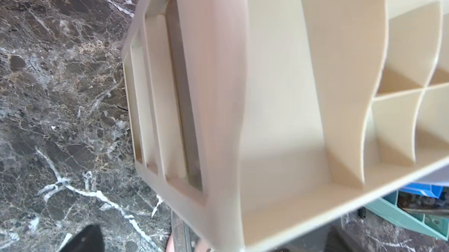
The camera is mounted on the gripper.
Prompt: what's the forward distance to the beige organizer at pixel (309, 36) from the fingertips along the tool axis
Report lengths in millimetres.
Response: The beige organizer at pixel (309, 36): 101 mm.

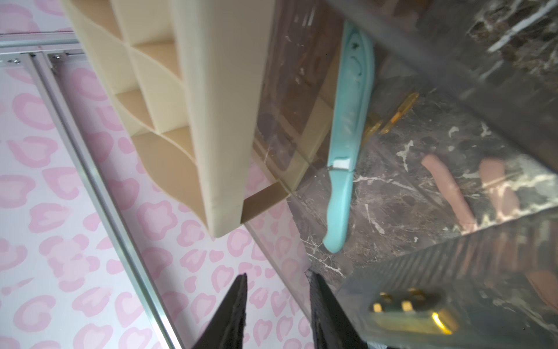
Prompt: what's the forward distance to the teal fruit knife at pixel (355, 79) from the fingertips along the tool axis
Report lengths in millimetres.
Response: The teal fruit knife at pixel (355, 79): 57 mm.

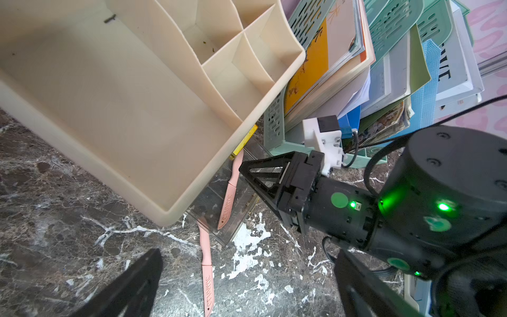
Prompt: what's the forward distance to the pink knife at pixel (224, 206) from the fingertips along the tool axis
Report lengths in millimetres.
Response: The pink knife at pixel (224, 206): 224 mm.

